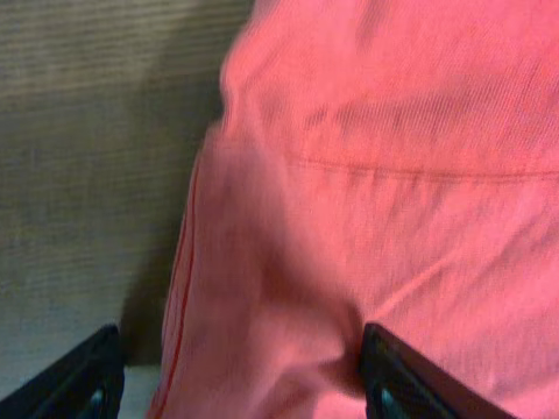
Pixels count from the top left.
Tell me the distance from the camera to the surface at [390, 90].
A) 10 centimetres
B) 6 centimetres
A
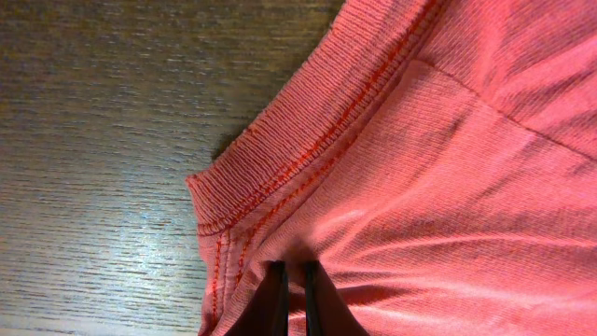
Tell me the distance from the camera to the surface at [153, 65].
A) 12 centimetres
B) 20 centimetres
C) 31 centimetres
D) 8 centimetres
D
